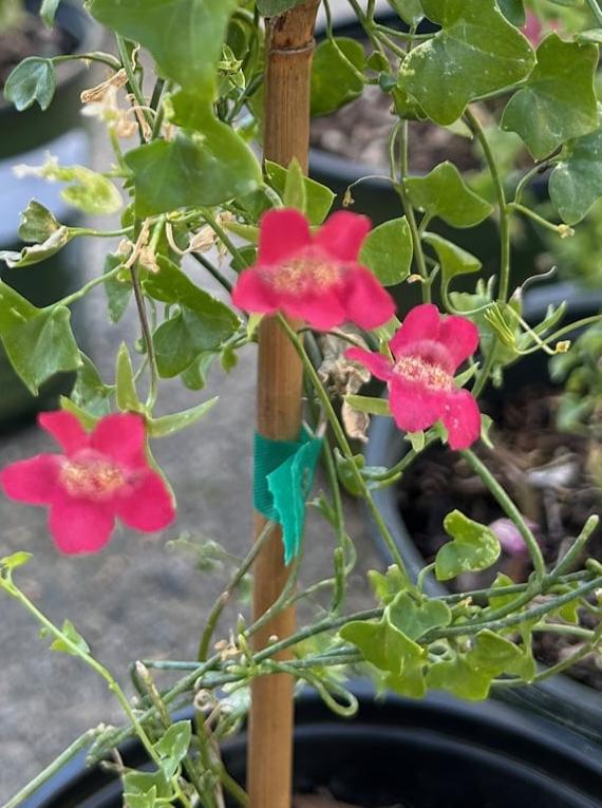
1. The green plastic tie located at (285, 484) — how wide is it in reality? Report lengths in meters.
About 0.013m
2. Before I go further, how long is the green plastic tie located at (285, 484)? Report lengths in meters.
About 0.026m
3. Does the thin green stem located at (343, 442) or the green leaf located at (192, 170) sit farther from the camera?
The thin green stem
